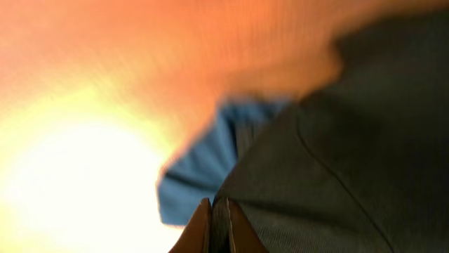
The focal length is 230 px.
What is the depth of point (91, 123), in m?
0.336
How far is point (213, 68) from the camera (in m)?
0.310
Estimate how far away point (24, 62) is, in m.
0.361
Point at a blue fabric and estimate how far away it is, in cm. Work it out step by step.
Location: (195, 176)
Opposite edges: (161, 217), (261, 101)
Span in pixels = √((261 − 161)² + (217 − 101)²) = 153 px
Actual span ≈ 20.4 cm
Distance = focal length × actual span ÷ span in pixels = 230 × 20.4 ÷ 153 = 30.7 cm
